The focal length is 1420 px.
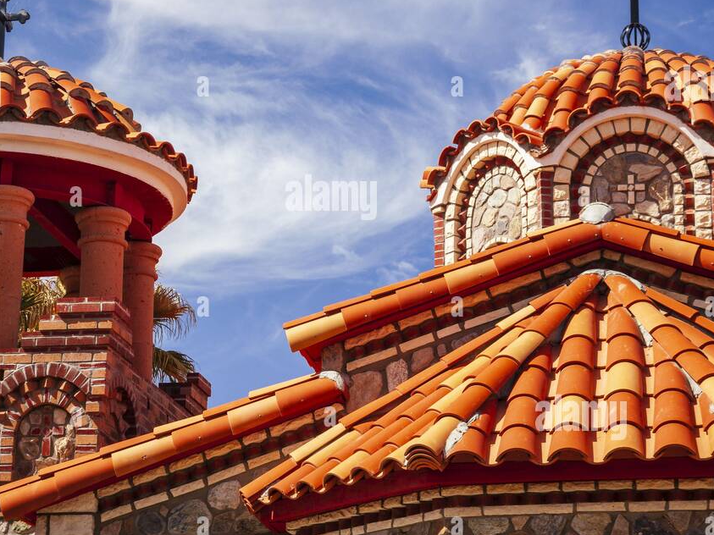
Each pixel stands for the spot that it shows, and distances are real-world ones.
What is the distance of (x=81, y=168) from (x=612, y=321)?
21.6 ft

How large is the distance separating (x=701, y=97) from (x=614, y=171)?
4.22 ft

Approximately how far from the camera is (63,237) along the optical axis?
16.3 metres

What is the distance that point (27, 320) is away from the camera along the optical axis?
21.8 metres

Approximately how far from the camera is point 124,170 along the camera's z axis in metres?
15.2

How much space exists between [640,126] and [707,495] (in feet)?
19.5

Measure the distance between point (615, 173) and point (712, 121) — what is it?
108 centimetres

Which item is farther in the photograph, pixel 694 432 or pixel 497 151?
pixel 497 151

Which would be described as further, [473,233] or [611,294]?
[473,233]

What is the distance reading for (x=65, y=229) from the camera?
1634 cm

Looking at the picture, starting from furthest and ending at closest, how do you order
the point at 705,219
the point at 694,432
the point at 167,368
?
the point at 167,368
the point at 705,219
the point at 694,432

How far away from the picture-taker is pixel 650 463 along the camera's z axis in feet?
29.5

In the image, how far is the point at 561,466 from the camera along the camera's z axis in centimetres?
913

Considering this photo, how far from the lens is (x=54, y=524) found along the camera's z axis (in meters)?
11.6

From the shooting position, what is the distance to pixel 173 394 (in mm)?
16609

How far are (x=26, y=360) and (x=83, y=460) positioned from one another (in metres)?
2.32

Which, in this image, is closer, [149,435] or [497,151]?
[149,435]

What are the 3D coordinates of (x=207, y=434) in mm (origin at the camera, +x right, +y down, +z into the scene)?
(-1206, 1353, 11488)

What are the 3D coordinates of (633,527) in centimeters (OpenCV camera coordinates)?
(178, 167, 917)

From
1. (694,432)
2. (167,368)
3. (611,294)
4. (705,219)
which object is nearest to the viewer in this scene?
(694,432)

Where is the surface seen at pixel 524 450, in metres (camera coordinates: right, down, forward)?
(1.06, 1.16, 9.01)

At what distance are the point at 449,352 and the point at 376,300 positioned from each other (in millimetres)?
763

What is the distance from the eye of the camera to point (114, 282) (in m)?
15.1
